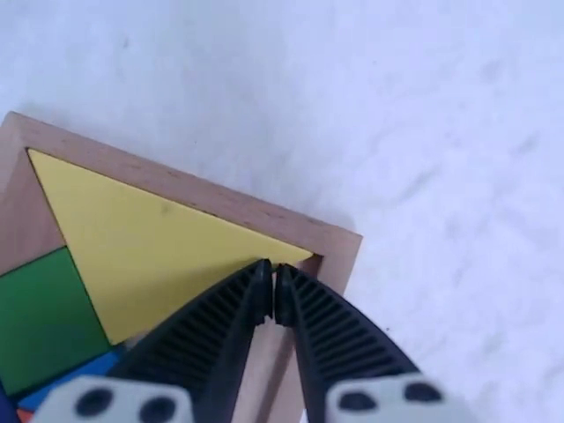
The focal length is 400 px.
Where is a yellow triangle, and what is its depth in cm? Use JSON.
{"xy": [147, 251], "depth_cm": 12.7}
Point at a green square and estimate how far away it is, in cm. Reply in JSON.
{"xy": [51, 332], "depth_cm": 12.4}
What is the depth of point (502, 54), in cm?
13.2
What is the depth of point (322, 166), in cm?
13.1
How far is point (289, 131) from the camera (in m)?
0.132
